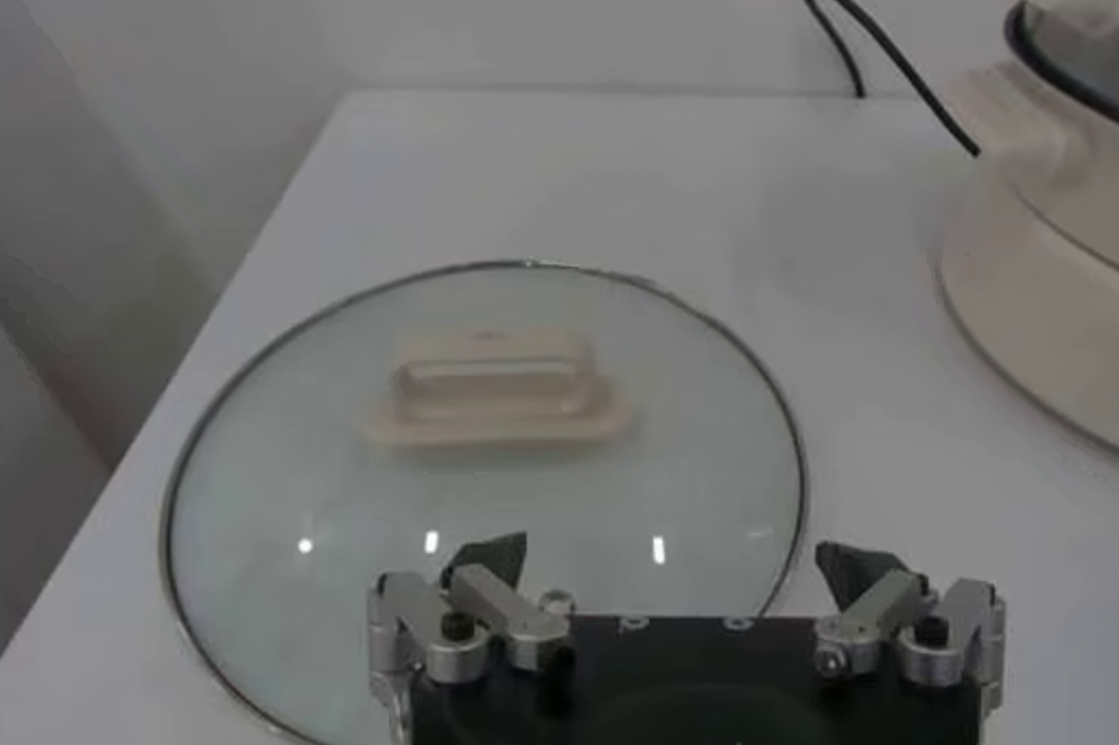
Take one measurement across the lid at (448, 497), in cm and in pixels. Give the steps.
Physical span ~ 28.6 cm
Edge pixels: (175, 607), (764, 372)
Span in the image = sqrt((764 - 175)**2 + (607 - 372)**2) = 634 px
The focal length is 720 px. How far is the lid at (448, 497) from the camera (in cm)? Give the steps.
Distance from the camera = focal length * physical span / span in the image = 720 * 28.6 / 634 = 32.5 cm
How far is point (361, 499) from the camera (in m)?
0.32
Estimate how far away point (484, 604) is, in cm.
16.0
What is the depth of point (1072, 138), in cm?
31.2
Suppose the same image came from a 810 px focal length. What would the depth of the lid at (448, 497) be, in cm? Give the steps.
Distance from the camera = focal length * physical span / span in the image = 810 * 28.6 / 634 = 36.5 cm
